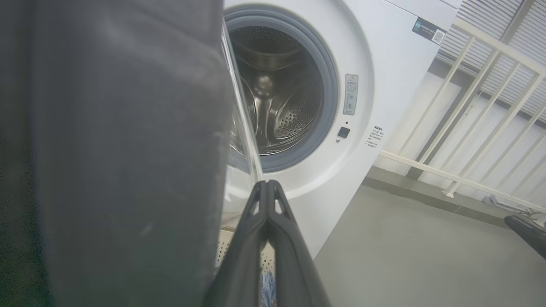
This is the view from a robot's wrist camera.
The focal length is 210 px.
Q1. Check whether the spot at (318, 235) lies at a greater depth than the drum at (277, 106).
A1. No.

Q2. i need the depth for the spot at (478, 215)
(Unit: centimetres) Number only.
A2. 123.4

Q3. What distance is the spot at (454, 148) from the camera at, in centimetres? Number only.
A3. 126.1

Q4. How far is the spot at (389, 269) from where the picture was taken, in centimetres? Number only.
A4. 73.9

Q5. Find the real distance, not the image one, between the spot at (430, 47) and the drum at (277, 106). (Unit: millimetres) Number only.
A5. 454

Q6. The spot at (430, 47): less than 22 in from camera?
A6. Yes.

